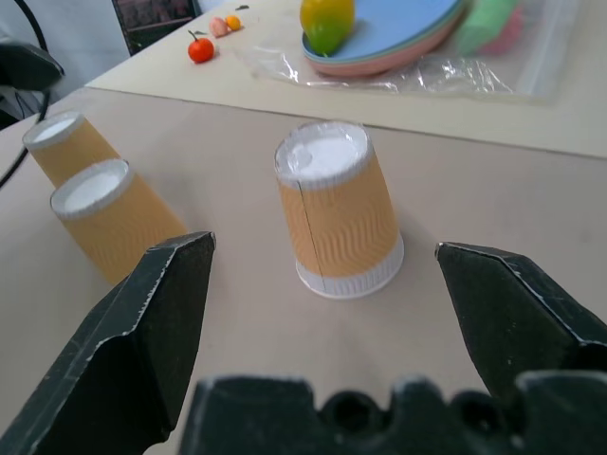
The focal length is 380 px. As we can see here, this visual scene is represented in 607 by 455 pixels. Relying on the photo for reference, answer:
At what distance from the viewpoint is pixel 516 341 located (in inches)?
2.79

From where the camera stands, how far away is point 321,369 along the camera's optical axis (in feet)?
0.657

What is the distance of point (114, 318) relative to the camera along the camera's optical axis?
0.196 feet

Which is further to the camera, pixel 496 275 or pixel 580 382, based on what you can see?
pixel 496 275

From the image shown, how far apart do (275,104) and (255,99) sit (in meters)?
0.041

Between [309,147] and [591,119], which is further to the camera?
[591,119]

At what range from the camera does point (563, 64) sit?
32.8 centimetres

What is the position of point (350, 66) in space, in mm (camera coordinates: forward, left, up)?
(406, -54, 169)

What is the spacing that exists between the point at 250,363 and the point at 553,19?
409 mm

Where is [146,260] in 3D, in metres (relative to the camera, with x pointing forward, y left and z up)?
(0.073, 0.030, -0.007)

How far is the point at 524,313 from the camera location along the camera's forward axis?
0.068m

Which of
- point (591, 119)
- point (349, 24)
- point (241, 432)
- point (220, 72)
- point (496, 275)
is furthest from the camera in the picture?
point (220, 72)

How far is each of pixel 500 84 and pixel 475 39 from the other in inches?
2.66

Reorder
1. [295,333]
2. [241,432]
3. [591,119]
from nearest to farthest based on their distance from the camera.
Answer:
[241,432] < [295,333] < [591,119]

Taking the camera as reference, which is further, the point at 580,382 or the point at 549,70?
the point at 549,70

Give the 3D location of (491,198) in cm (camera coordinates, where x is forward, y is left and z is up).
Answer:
(25.4, -12.9, 1.7)

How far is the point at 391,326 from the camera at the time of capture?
0.681ft

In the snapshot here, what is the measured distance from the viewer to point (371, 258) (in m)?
0.207

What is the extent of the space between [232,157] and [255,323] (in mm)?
197

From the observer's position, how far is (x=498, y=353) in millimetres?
77

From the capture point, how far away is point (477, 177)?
0.270 meters

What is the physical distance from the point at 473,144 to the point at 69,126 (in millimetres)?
333

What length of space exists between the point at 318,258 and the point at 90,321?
0.163 m
